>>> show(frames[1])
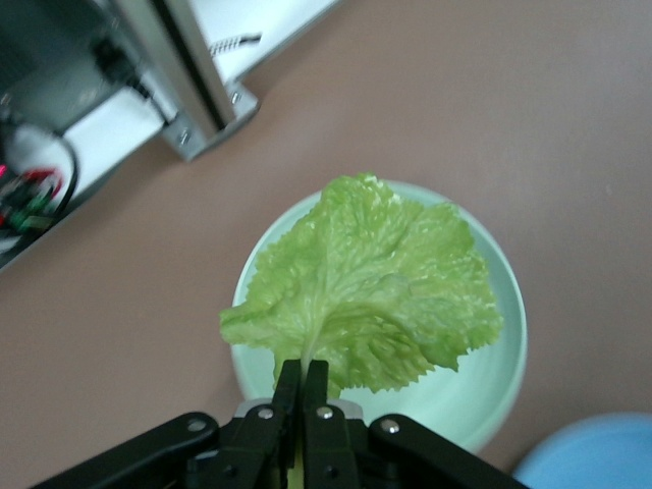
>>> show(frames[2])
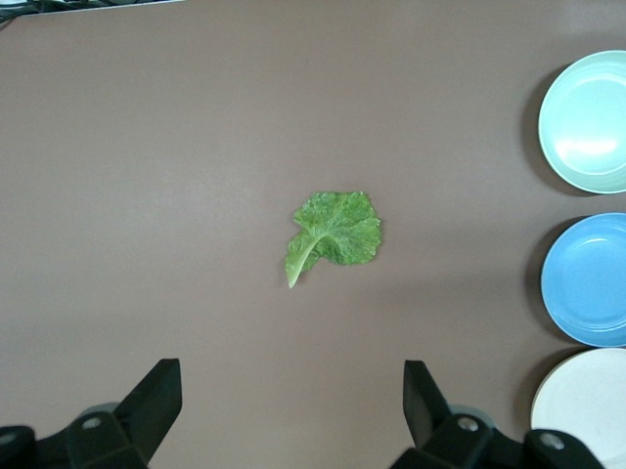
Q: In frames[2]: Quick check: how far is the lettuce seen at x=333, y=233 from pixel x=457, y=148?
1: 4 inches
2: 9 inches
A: 2
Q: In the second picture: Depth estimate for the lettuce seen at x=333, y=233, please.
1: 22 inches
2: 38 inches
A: 1
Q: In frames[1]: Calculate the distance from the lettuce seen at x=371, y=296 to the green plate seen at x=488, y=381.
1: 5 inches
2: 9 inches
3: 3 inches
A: 1
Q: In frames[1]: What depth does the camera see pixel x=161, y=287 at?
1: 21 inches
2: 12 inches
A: 2
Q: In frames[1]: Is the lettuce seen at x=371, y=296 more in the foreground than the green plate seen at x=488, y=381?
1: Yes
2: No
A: 1
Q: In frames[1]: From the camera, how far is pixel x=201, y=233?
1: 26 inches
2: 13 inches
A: 2
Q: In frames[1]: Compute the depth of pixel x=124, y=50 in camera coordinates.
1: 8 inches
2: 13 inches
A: 2
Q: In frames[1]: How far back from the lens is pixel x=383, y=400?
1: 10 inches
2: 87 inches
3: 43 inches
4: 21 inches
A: 1
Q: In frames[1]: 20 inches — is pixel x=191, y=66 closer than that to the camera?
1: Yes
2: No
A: 1
